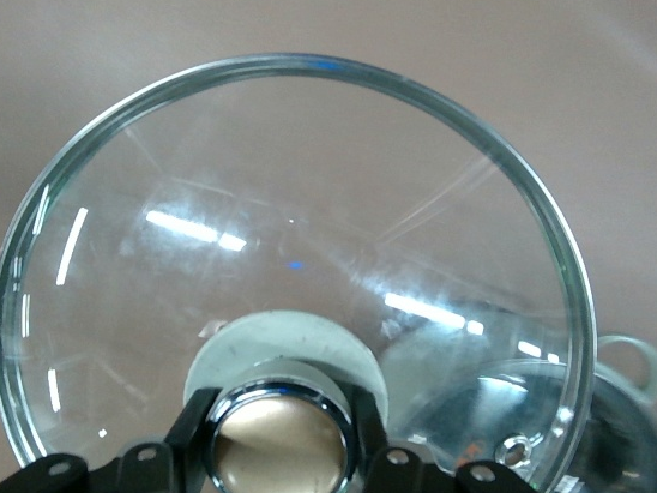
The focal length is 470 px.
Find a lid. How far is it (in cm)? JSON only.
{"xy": [321, 187], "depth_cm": 41.2}
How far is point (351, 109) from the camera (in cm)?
41.7
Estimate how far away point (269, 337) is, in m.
0.152
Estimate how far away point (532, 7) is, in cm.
42.0
